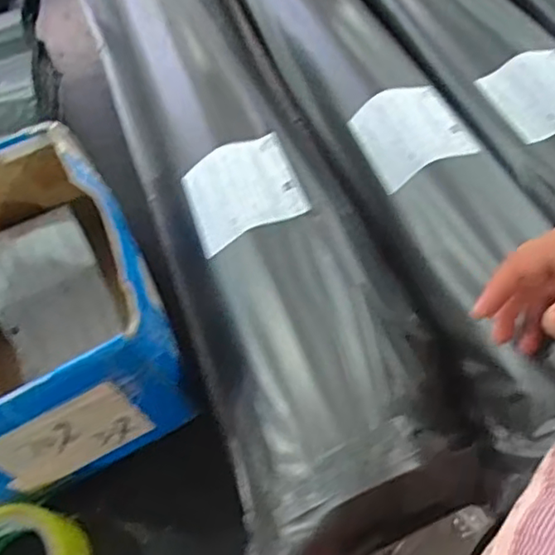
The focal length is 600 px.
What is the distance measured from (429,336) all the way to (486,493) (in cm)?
12.4

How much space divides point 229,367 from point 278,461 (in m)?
0.094

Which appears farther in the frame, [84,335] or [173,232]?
[84,335]

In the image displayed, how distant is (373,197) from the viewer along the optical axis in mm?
553

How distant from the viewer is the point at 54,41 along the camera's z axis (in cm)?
95.4

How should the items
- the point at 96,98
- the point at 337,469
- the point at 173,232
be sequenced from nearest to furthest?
the point at 337,469, the point at 173,232, the point at 96,98

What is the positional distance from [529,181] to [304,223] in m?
0.208

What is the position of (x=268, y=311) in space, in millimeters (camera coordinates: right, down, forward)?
(-5, 26, 474)

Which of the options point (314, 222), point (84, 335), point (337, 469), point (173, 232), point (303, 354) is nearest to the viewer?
point (337, 469)

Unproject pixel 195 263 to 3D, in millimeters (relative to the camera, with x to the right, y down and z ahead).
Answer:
(-71, -13, 539)

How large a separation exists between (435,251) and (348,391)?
0.143 meters

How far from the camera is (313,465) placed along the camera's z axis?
41.0 cm

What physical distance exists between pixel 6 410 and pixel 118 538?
0.538 ft

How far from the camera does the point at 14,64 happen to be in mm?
833

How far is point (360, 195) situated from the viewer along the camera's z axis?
56.7 centimetres

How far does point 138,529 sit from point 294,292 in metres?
0.245

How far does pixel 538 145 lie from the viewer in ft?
1.730

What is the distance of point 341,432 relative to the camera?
1.348ft

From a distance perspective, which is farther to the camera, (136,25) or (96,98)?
(96,98)

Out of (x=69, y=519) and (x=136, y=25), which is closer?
(x=69, y=519)

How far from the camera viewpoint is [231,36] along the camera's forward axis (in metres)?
0.686

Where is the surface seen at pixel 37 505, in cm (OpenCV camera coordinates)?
(-19.2, 18.4, 52.7)

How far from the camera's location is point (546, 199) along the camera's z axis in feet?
1.655
